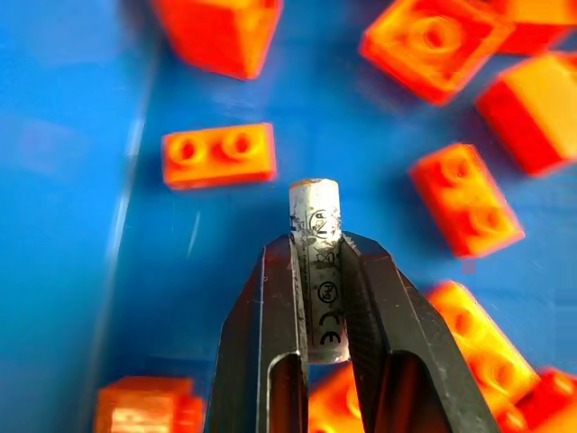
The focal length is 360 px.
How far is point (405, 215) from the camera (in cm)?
12.1
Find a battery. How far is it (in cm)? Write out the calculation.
Location: (316, 261)
Endpoints: (312, 180), (326, 363)
Size in the image = sqrt((326 - 312)**2 + (363 - 180)**2) = 184 px
True size ~ 4.9 cm
Distance = focal length * true size / size in the image = 360 * 4.9 / 184 = 9.6 cm
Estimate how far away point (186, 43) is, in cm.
12.2
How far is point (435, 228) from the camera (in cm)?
11.9
